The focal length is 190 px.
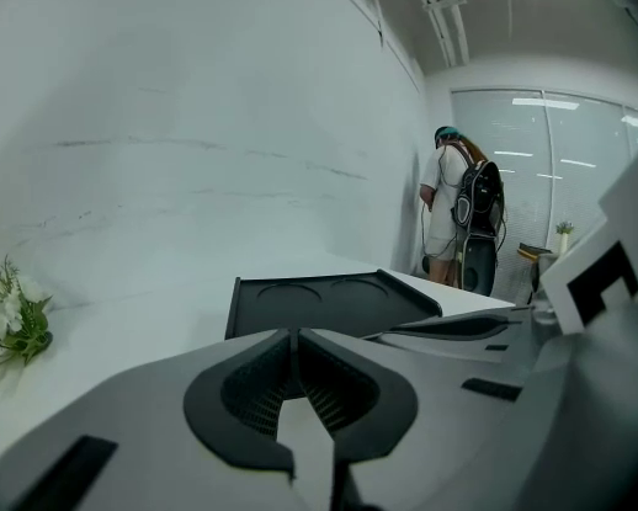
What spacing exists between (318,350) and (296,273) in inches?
15.27

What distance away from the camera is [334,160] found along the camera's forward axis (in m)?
0.62

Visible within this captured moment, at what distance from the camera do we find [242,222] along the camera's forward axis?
41.0 cm

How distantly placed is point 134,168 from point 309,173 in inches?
17.83

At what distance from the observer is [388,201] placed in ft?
3.50

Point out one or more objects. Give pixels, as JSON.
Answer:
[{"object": "person", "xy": [444, 193]}]

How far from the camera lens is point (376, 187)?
91.1 centimetres

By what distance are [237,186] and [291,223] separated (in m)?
0.20

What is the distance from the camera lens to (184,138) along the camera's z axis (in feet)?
0.86

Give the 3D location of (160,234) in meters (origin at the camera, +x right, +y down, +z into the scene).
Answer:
(-0.298, -0.036, 0.277)

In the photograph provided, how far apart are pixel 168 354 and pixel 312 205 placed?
52.6cm

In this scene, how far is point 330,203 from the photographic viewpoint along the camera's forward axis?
653 millimetres

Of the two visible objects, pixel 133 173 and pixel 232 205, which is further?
pixel 232 205

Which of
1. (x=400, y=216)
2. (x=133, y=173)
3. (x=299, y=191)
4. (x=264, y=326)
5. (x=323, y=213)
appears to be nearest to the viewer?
(x=264, y=326)

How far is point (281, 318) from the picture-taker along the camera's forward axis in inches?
7.19

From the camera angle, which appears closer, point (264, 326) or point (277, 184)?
point (264, 326)

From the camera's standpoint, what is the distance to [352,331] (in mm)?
172

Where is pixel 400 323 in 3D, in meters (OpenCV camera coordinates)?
(0.087, 0.071, 0.187)
